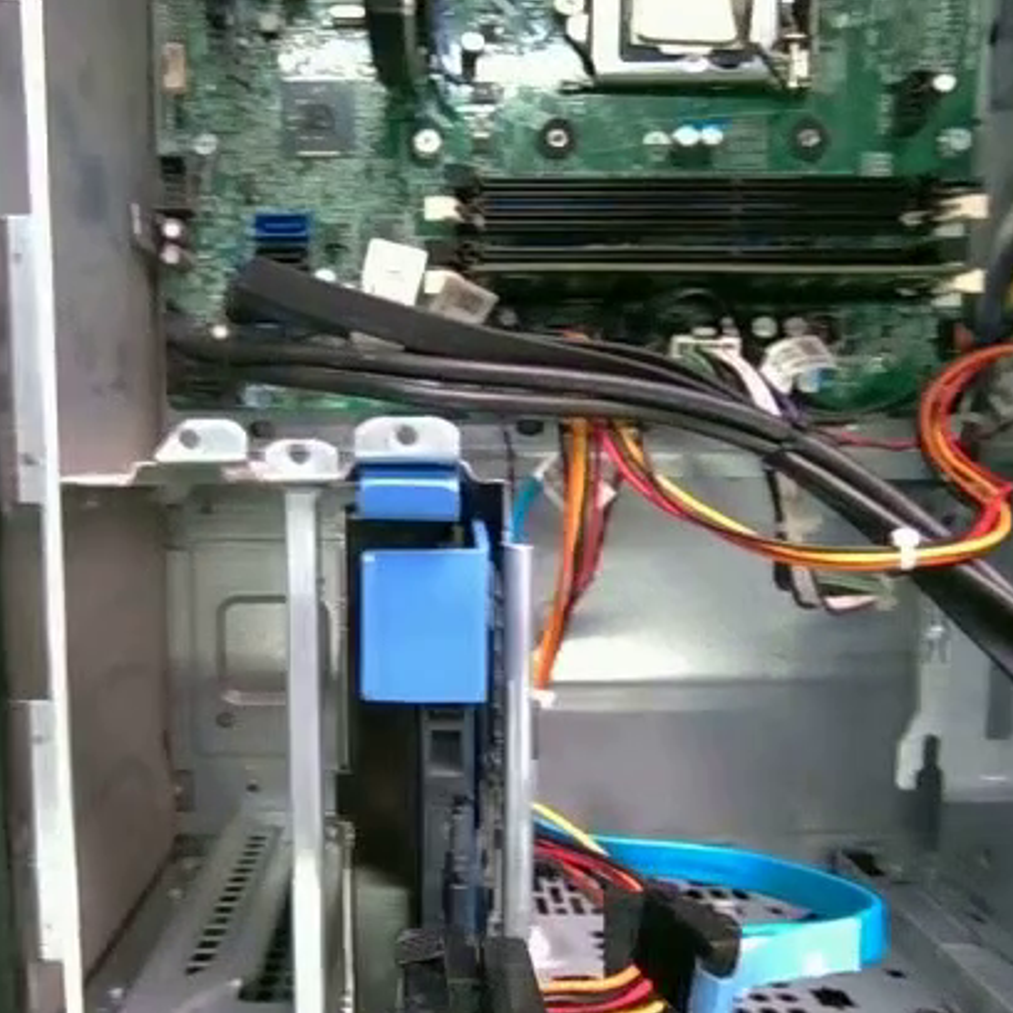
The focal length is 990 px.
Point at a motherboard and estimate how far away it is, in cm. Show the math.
Pixel: (634, 160)
Opposite edges: (162, 192), (972, 192)
Span in the image = 972 − 162 = 810 px
Physical span ≈ 23.4 cm
Depth = focal length × physical span / span in the image = 990 × 23.4 / 810 = 28.6 cm
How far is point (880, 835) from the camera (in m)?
0.330
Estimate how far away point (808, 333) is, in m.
0.289
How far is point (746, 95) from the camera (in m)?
0.289
